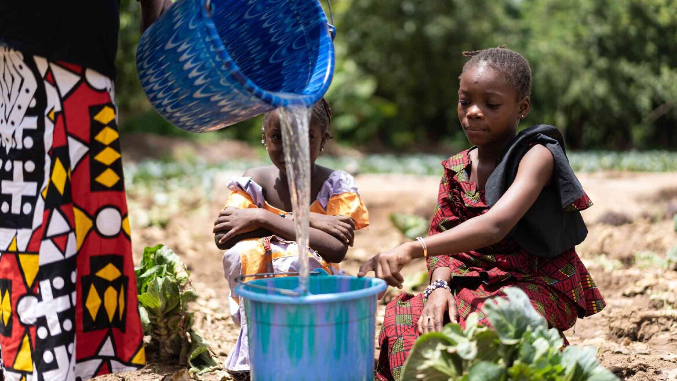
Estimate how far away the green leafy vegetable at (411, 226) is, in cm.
519.1
